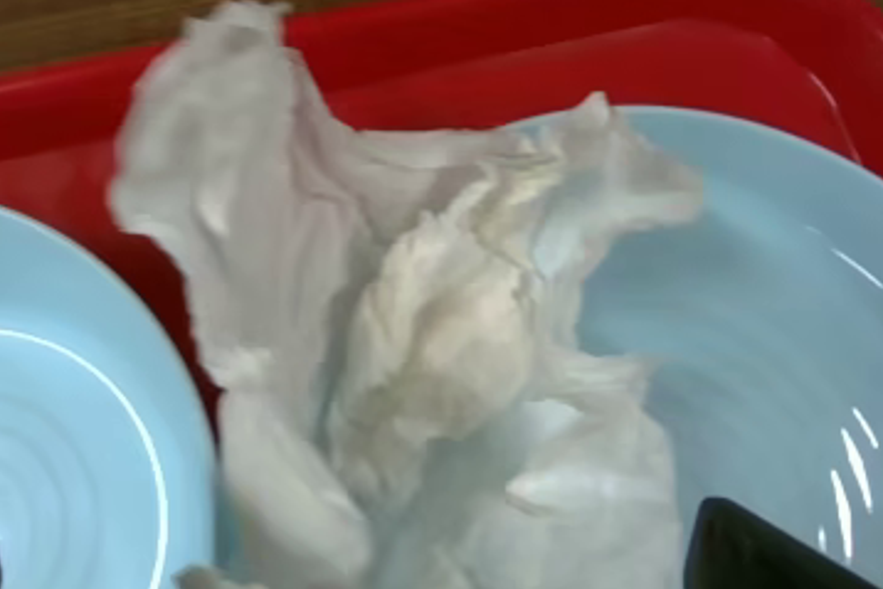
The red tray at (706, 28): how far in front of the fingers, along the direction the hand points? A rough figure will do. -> 15 centimeters.
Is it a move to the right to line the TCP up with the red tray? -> Yes.
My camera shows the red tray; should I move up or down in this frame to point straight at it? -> Up.
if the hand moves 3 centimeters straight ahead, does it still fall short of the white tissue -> Yes.
